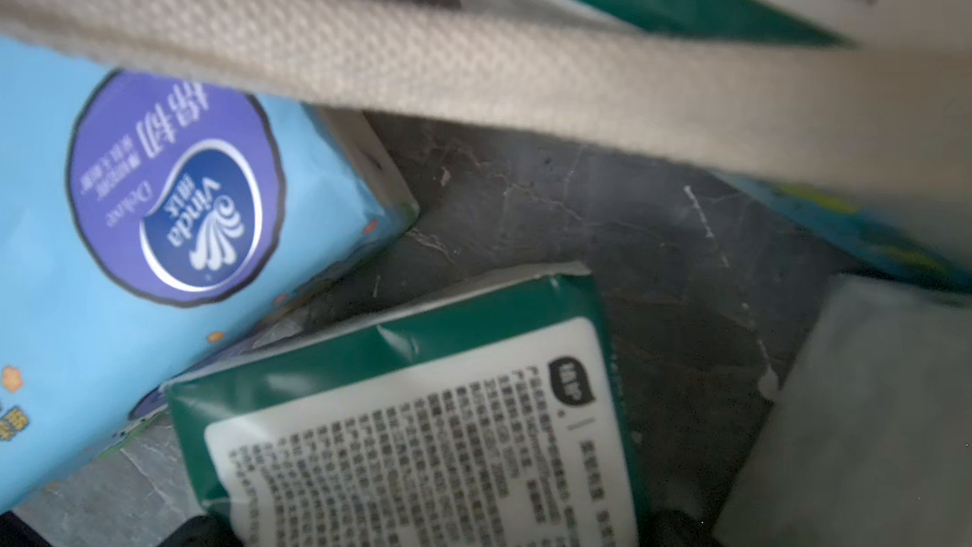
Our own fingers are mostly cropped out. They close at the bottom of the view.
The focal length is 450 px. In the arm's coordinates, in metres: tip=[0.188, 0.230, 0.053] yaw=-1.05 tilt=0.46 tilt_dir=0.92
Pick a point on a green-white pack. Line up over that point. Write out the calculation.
Green-white pack: at (434, 470)
Spot straight below the gripper: (439, 535)
Gap right in the picture ≈ 0.000 m
Gap up in the picture ≈ 0.016 m
Picture right, in the arm's axes = (cos(yaw), sin(yaw)) = (cos(-1.05), sin(-1.05)) = (0.498, -0.867)
Picture up, in the arm's axes = (-sin(yaw), cos(yaw)) = (0.867, 0.498)
Move = gap right · picture right + gap up · picture up = 0.000 · (0.498, -0.867) + 0.016 · (0.867, 0.498) = (0.014, 0.008) m
New position = tip + move = (0.188, 0.230) + (0.014, 0.008) = (0.202, 0.238) m
Length of the move = √(0.014² + 0.008²) = 0.016 m
Lined up before moving (within 0.02 m)? 0.016 < 0.02, so yes
